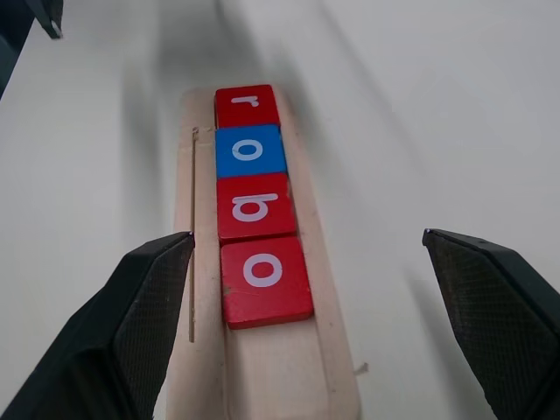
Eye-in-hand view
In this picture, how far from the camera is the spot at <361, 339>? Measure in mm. 121 millimetres
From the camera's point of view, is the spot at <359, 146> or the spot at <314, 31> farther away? The spot at <314, 31>
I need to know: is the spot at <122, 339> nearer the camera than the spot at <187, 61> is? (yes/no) Yes
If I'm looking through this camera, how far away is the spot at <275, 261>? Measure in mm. 124 millimetres
